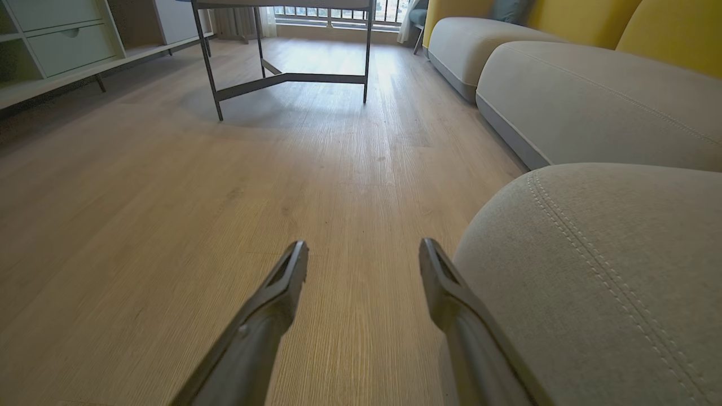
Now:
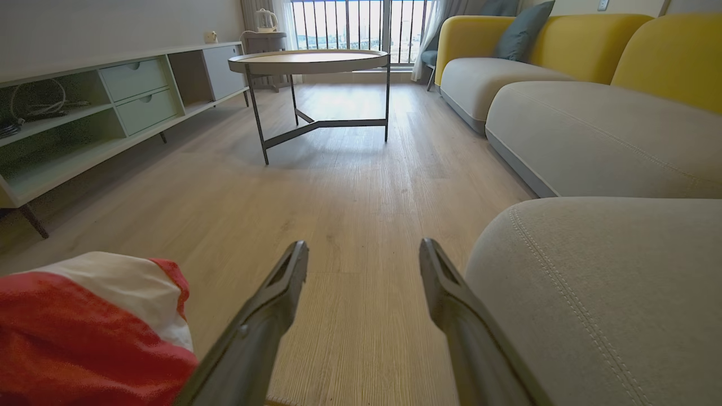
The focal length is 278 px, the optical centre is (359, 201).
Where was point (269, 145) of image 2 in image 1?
[223, 97]
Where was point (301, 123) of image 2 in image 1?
[267, 75]
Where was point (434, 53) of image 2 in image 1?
[423, 11]
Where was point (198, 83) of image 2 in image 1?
[146, 22]
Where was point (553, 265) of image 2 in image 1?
[626, 278]
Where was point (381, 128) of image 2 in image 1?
[360, 88]
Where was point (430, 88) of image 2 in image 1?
[417, 51]
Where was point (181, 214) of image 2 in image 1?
[104, 175]
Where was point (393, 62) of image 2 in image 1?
[379, 19]
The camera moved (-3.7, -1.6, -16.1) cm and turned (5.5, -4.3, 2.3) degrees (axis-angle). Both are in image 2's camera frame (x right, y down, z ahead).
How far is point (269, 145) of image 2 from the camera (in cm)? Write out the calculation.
Match in image 1: (223, 97)
Lens distortion: small
Corrected for the turn = (223, 97) rotated by (-5.5, 4.3, -2.3) degrees = (248, 134)
Parallax in x = 248 - 269 = -21 px
Pixels from centre = 248 - 359 = -111 px
Depth = (focal length * move right - pixels from centre * move ahead) / parallax = (278 * (-3.7) - (-111) * (-16.1)) / (-21) = (-1028.6 - 1787.1) / (-21) = -2815.7 / (-21) = 134.1 cm
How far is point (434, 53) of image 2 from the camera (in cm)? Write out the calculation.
Match in image 1: (423, 11)
Lens distortion: small
Corrected for the turn = (423, 11) rotated by (-5.5, 4.3, -2.3) degrees = (434, 42)
Parallax in y = 42 - 53 = -11 px
Pixels from centre = 42 - 201 = -159 px
Depth = (focal length * move down - pixels from centre * move ahead) / parallax = (278 * (-1.6) - (-159) * (-16.1)) / (-11) = (-444.8 - 2559.9) / (-11) = -3004.7 / (-11) = 273.2 cm
